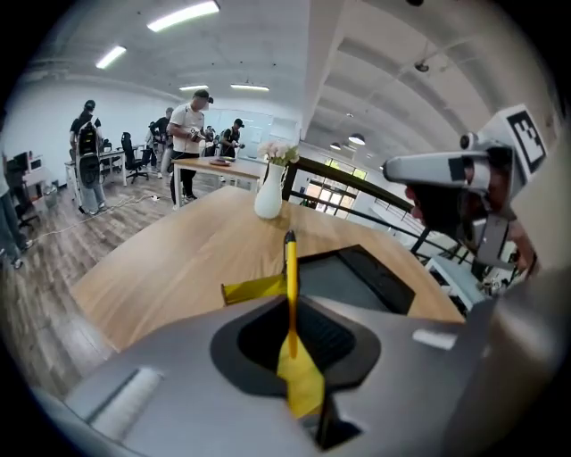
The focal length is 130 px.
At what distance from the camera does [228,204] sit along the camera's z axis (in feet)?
1.731

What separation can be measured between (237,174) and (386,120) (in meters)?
5.485

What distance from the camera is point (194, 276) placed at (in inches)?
8.72

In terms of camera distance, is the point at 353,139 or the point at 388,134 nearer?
the point at 353,139

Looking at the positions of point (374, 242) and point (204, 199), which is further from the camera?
point (374, 242)

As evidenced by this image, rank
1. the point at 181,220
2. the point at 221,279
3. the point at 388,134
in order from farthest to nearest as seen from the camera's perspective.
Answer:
the point at 388,134
the point at 181,220
the point at 221,279

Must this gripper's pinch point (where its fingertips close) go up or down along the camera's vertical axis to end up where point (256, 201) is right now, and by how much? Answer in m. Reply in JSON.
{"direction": "up", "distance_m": 0.148}

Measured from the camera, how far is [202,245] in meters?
0.297

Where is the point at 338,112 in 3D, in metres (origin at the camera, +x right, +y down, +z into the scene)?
(1.845, -4.231, 3.867)

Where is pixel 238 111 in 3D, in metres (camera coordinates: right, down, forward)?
(-1.785, -4.179, 3.781)

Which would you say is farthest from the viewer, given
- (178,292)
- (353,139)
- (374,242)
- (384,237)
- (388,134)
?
(388,134)

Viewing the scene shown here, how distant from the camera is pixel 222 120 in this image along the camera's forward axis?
12.703 feet

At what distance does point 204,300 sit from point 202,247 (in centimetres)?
14.2

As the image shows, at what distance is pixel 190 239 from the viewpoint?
299 mm

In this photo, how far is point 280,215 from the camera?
572 millimetres

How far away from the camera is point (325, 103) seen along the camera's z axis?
144.89 inches

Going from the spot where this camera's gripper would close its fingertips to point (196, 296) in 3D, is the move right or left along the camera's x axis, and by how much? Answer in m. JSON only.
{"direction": "left", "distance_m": 0.166}

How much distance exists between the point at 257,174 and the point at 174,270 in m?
1.174

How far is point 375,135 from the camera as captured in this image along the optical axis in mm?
4363

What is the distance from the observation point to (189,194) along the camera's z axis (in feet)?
6.077

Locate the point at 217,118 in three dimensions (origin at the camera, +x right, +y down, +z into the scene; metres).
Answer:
(-2.609, -4.004, 3.791)

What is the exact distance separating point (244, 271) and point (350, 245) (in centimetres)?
42.5

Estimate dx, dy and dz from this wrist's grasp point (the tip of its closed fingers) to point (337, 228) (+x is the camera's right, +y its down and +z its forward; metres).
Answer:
(0.234, -0.048, 0.525)

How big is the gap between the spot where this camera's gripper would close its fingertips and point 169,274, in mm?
258

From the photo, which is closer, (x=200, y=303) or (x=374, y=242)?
(x=200, y=303)

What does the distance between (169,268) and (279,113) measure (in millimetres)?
5496

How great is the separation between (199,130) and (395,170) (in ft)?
6.735
